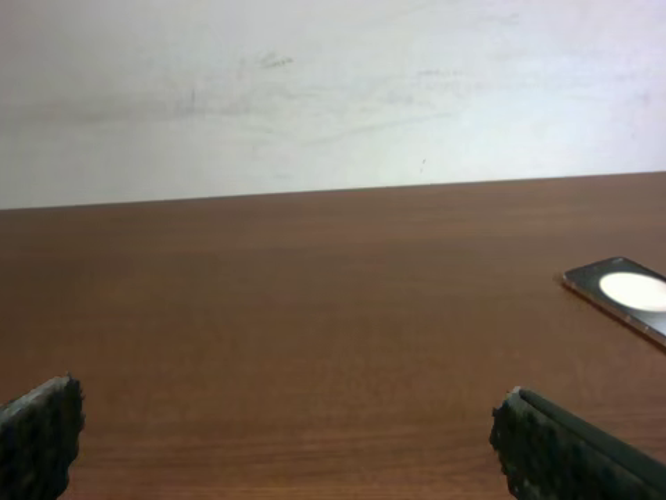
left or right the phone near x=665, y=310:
Right.
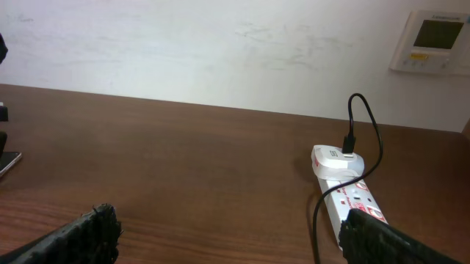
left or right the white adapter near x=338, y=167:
Right.
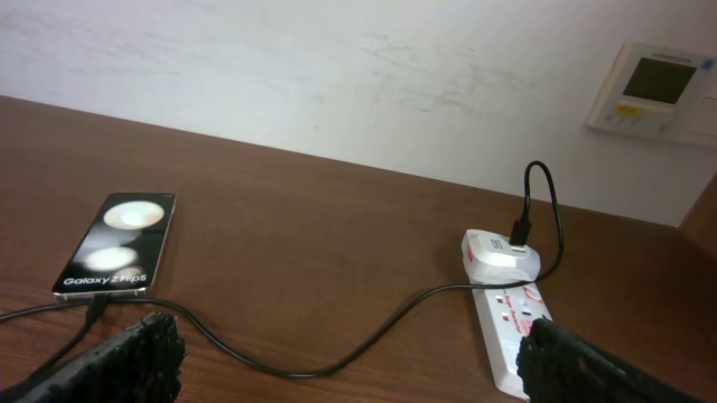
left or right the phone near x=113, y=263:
Left.
